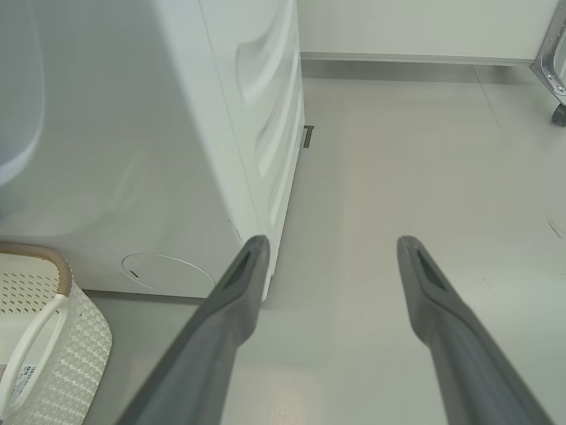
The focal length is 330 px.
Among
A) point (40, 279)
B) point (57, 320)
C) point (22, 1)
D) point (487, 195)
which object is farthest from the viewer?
point (487, 195)

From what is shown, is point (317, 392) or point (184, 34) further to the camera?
point (317, 392)

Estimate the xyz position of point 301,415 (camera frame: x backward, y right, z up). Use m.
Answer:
(-0.371, 0.020, -0.244)

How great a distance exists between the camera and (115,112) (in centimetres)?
24.6

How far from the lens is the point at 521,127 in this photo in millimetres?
737

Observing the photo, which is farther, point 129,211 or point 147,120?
point 129,211

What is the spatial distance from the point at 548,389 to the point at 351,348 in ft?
0.83

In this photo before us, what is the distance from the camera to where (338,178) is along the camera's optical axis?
2.212 ft

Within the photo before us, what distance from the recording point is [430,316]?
0.263ft

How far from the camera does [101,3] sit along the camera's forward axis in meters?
0.19

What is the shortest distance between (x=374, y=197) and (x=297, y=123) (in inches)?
9.22

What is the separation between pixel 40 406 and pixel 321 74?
39.93 inches

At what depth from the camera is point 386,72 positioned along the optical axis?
3.308 feet

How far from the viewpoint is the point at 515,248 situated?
1.644 ft

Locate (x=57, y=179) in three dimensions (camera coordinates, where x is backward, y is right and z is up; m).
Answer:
(-0.307, -0.198, 0.029)

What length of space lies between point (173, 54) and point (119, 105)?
59 mm

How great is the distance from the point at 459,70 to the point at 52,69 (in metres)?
1.08

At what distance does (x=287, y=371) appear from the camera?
410mm

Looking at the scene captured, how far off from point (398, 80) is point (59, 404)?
1.04 metres

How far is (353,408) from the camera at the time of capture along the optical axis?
1.209ft

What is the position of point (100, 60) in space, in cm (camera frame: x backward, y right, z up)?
(-21.9, -11.3, 9.4)

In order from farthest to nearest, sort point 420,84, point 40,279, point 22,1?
point 420,84, point 40,279, point 22,1

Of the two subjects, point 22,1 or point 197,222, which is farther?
point 197,222
